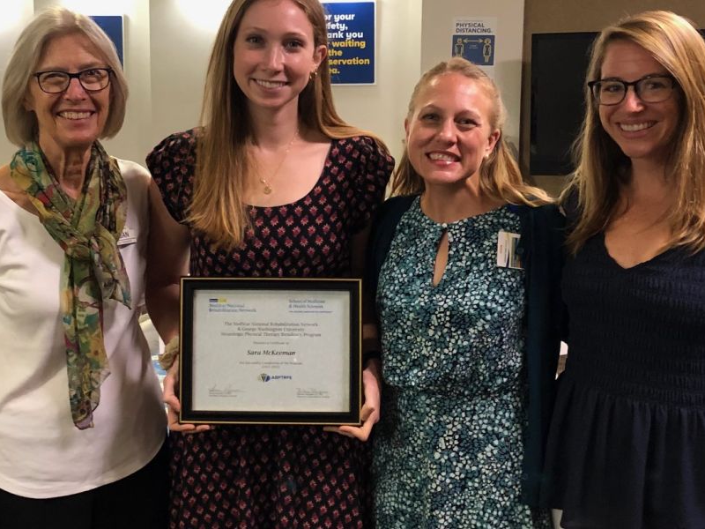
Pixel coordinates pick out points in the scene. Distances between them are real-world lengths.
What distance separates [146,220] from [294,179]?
0.37m

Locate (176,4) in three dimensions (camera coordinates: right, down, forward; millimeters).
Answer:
(-1522, -2248, 6488)

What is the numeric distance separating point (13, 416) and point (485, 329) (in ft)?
3.19

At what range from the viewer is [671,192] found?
1.49 meters

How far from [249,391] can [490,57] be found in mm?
5075

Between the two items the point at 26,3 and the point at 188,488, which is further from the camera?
the point at 26,3

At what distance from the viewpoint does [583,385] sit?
154cm

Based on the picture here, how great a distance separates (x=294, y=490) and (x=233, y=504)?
0.44 ft

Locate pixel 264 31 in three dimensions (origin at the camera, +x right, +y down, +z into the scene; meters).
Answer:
(-0.19, -0.50, 1.59)

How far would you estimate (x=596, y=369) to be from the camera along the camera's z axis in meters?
1.52

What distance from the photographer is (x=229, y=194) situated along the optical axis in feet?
5.33

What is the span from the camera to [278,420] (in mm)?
1560

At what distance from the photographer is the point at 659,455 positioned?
1.44m

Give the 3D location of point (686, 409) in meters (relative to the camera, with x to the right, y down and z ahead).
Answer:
(0.64, 0.28, 1.42)

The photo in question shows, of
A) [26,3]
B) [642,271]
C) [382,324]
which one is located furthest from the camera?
[26,3]

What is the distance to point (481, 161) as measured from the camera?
1.67 m

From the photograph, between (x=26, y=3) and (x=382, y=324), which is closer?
(x=382, y=324)

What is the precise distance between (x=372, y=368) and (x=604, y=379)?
1.66 ft

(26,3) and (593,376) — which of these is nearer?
(593,376)

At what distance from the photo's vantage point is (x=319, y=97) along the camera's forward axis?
1785mm

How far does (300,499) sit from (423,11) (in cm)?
501

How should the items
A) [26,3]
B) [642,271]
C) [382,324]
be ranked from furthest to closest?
[26,3] → [382,324] → [642,271]

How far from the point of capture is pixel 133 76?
6717 millimetres
